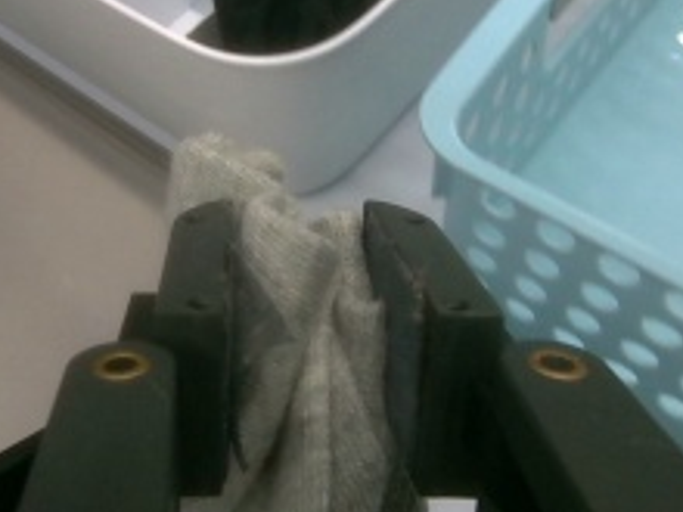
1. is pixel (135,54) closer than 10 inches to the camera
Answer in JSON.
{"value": true}
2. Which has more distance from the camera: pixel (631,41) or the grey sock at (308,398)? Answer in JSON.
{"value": "pixel (631,41)"}
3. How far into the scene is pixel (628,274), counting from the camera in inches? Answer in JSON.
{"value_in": 6.3}
